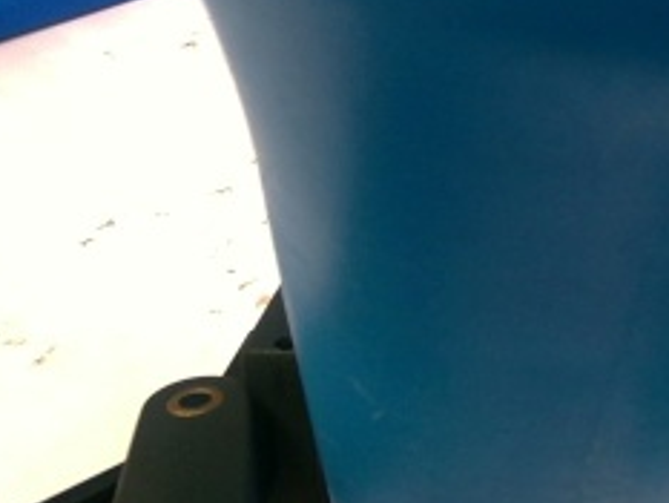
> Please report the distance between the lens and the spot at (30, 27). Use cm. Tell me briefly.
Depth: 37.5 centimetres.
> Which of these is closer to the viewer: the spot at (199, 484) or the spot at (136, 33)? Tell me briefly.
The spot at (199, 484) is the nearer one.
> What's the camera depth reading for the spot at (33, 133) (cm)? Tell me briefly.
That's 30.4 centimetres.
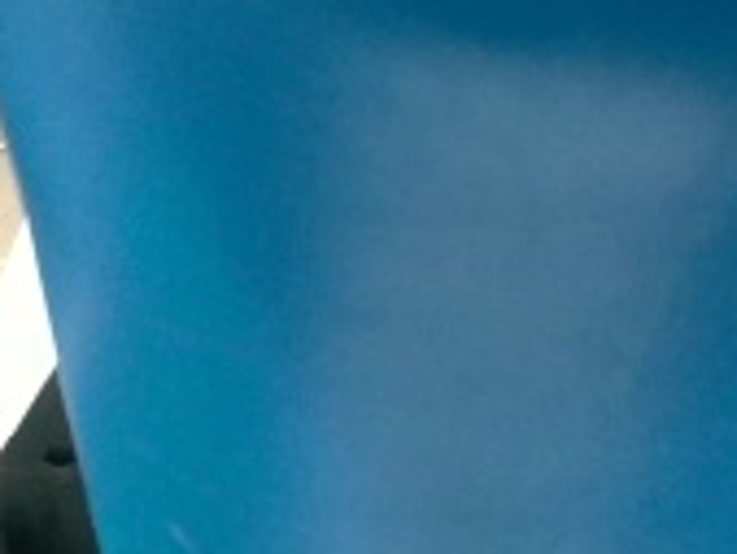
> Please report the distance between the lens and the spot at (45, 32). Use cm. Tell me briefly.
Depth: 4.2 centimetres.
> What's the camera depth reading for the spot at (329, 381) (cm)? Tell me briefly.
That's 4.9 centimetres.
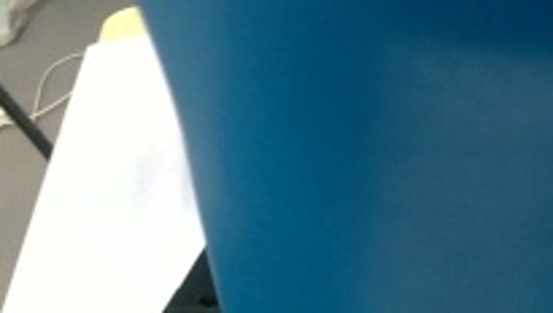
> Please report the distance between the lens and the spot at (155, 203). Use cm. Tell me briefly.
Depth: 36.2 centimetres.
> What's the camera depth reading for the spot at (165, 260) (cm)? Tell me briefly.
That's 32.8 centimetres.
